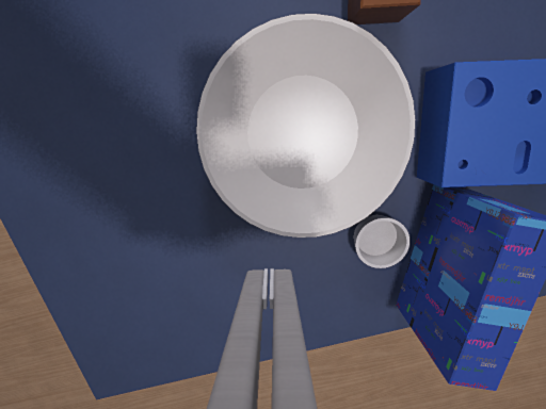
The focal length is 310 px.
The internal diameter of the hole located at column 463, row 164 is 0.6 centimeters.
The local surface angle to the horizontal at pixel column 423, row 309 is 90°.
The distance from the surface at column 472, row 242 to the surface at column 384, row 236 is 6.7 centimeters.
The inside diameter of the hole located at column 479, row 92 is 1.7 centimeters.
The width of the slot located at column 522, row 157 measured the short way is 0.9 centimeters.
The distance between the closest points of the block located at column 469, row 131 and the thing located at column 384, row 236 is 3.4 centimeters.
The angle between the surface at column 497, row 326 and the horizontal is 0°.
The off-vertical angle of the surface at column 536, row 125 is 90°.
